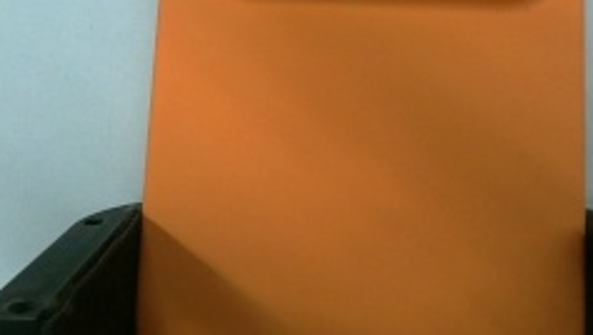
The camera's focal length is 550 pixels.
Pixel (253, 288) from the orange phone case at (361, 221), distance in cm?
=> approx 1.9 cm
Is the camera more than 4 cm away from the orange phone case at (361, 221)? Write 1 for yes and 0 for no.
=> 1
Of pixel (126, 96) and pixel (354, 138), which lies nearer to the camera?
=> Going with pixel (354, 138).
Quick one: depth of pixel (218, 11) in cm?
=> Depth: 8.5 cm.
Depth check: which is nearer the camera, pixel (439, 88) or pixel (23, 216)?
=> That's pixel (439, 88).
